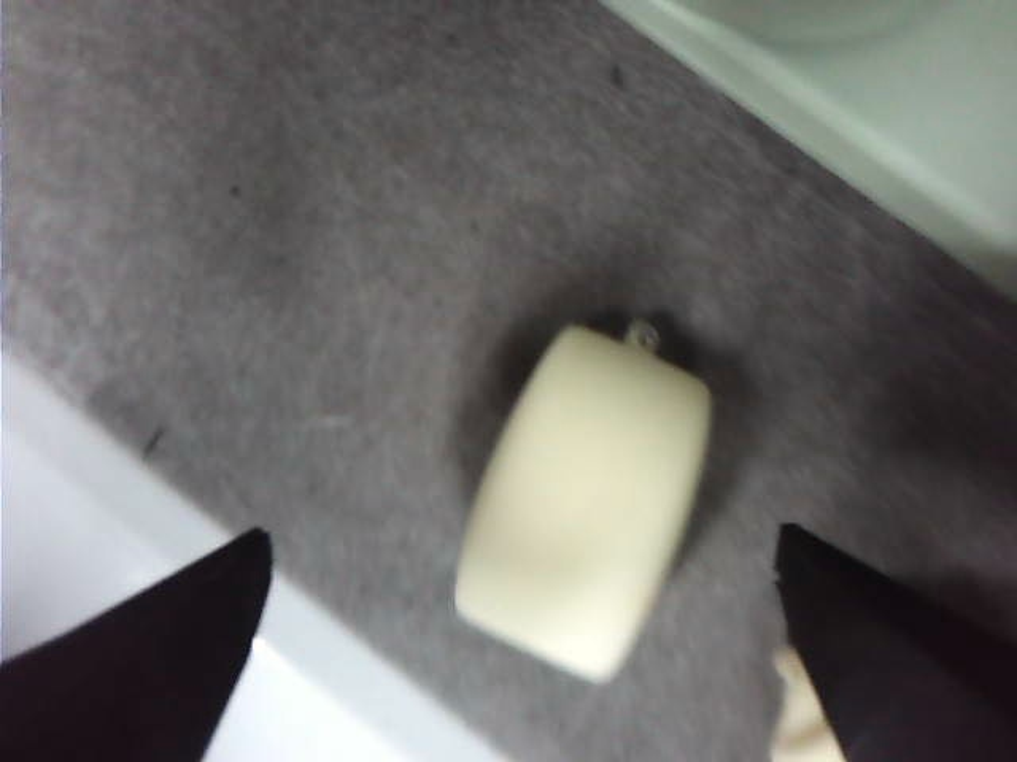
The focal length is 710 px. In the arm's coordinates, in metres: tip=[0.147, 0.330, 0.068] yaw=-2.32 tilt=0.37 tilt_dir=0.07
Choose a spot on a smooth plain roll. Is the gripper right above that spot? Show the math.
Smooth plain roll: pixel (588, 488)
Going straight down, the gripper lands at: (527, 550)
Error right in the picture ≈ 0.010 m
Error up in the picture ≈ 0.012 m
Picture right, in the arm's axes = (cos(yaw), sin(yaw)) = (cos(-2.32), sin(-2.32)) = (-0.681, -0.732)
Picture up, in the arm's axes = (-sin(yaw), cos(yaw)) = (0.732, -0.681)
Move = error right * picture right + error up * picture up = 0.010 * (-0.681, -0.732) + 0.012 * (0.732, -0.681) = (0.002, -0.015) m
Goal = tip + move = (0.147, 0.330) + (0.002, -0.015) = (0.149, 0.315) m
Length of the move = sqrt(0.002^2 + (-0.015)^2) = 0.015 m
Lined up (within 0.02 m)? 0.015 < 0.02, so yes
